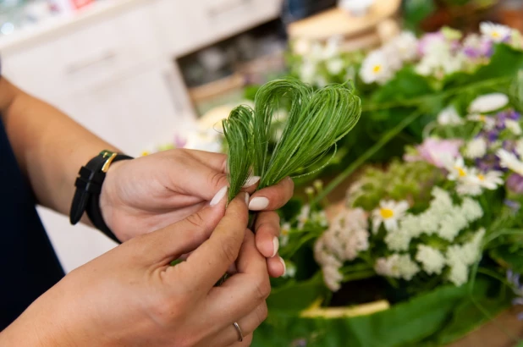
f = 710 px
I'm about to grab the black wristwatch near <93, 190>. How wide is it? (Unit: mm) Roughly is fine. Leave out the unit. 17
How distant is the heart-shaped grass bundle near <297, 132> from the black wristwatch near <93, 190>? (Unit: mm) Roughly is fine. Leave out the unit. 155
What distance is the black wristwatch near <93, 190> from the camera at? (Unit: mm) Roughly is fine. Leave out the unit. 490
